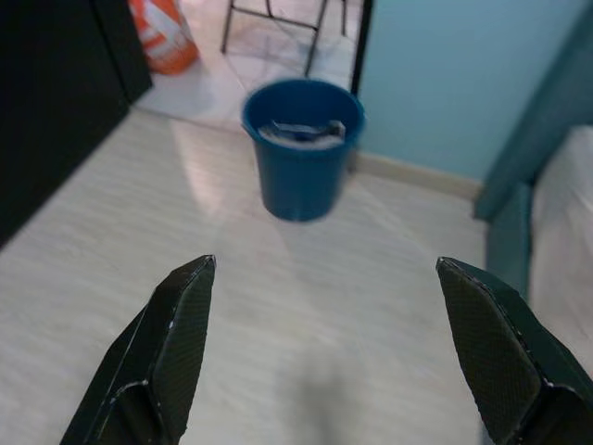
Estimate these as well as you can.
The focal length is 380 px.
In this image, the depth of the smooth plastic bucket at x=302, y=148 is roughly 0.787 m.
Relative to the camera, the spot at pixel x=349, y=148 sits at a depth of 0.814 m.
The spot at pixel x=539, y=240 appears at a camera distance of 0.690 m.
The depth at the spot at pixel x=20, y=394 is 0.726 m.
In camera coordinates, the spot at pixel x=99, y=145 has a depth of 1.154 m.
Looking through the camera, the spot at pixel x=373, y=96 is about 0.931 m away.
For the spot at pixel x=456, y=319 versus the spot at pixel x=559, y=357, the deeper object is the spot at pixel x=456, y=319.
